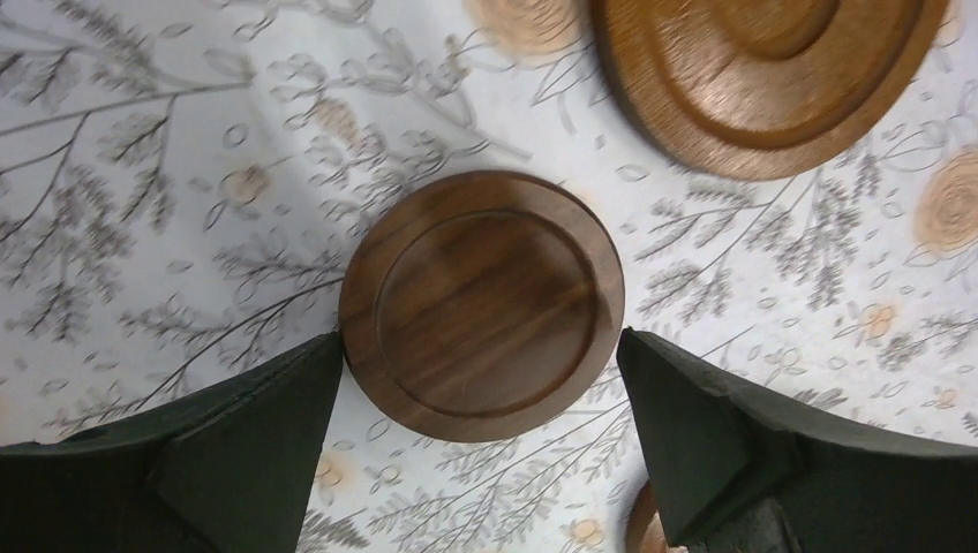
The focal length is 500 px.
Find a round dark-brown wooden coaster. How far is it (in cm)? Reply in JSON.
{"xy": [483, 293], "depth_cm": 14.9}
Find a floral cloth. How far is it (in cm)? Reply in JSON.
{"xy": [222, 126], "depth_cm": 12.6}
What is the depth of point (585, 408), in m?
0.180
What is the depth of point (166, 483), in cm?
6.8
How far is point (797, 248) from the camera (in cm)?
17.7
